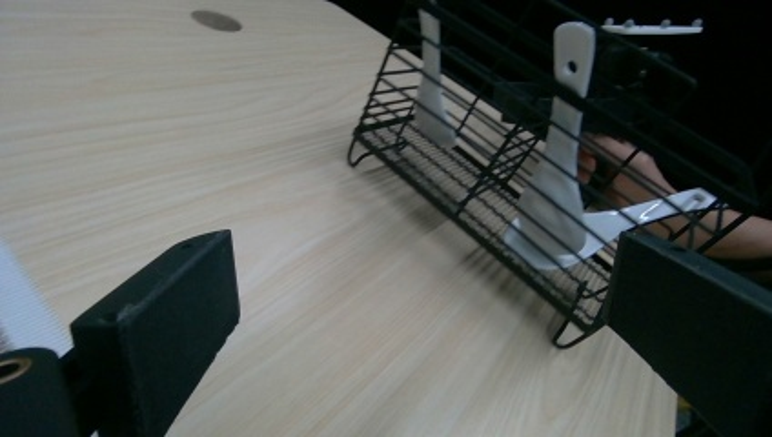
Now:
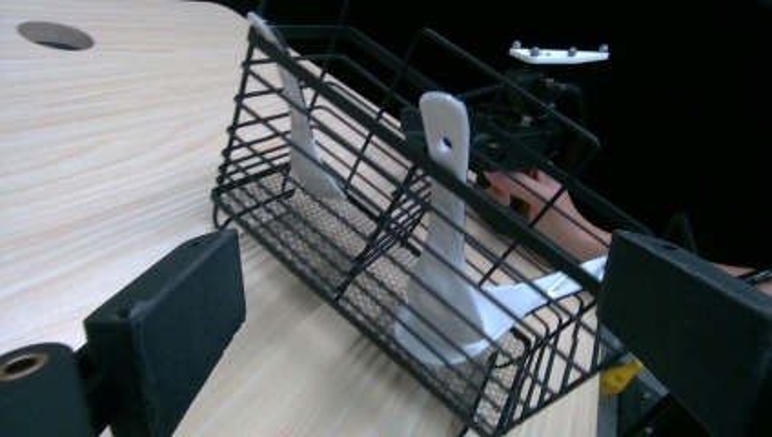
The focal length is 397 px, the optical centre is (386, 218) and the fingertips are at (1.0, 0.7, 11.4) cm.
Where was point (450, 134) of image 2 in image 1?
[577, 57]
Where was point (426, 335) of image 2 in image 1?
[539, 239]
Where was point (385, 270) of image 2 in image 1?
[493, 200]
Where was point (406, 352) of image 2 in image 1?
[519, 255]
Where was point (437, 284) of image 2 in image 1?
[552, 191]
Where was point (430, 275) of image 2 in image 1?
[545, 184]
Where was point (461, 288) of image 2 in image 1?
[573, 194]
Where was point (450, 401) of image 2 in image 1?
[553, 297]
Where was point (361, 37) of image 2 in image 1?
[480, 6]
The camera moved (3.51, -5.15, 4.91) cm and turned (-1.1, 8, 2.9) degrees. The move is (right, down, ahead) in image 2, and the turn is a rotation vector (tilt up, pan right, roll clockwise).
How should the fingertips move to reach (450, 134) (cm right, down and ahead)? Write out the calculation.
In image 1: (577, 57)
Lens distortion: small
With the camera's turn undone = (577, 57) rotated by (1.1, -8, -2.9) degrees = (506, 49)
Disparity in y = 49 - 134 = -85 px
Pixels from centre = 49 - 218 = -169 px
Depth = (focal length × move down - pixels from centre × move ahead) / disparity = (397 × (-5.15) - (-169) × 4.91) / (-85) = (-2044.55 - (-829.79)) / (-85) = -1214.76 / (-85) = 14.3 cm
Right of the camera = (x - centre x) × depth / focal length = (450 - 386) × 14.3 / 397 = 2.3 cm
Down from the camera = (y - centre y) × depth / focal length = (134 - 218) × 14.3 / 397 = -3.0 cm
Offset = (right, down, depth) - fingertips = (2.3, -3.0, 14.3) - (1.0, 0.7, 11.4) = (1.3, -3.7, 2.9) cm
If I closed now, would that point be between the fingertips? no
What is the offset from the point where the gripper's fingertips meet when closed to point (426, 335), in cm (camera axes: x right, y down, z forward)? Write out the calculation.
In image 1: (539, 239)
Lens distortion: small
With the camera's turn undone = (539, 239) rotated by (1.1, -8, -2.9) degrees = (479, 225)
Disparity in y = 225 - 335 = -110 px
Pixels from centre = 225 - 218 = 7 px
Depth = (focal length × move down - pixels from centre × move ahead) / disparity = (397 × (-5.15) - 7 × 4.91) / (-110) = (-2044.55 - 34.37) / (-110) = -2078.92 / (-110) = 18.9 cm
Right of the camera = (x - centre x) × depth / focal length = (426 - 386) × 18.9 / 397 = 1.9 cm
Down from the camera = (y - centre y) × depth / focal length = (335 - 218) × 18.9 / 397 = 5.6 cm
Offset = (right, down, depth) - fingertips = (1.9, 5.6, 18.9) - (1.0, 0.7, 11.4) = (0.9, 4.9, 7.5) cm
If I closed now, would that point be between the fingertips? no
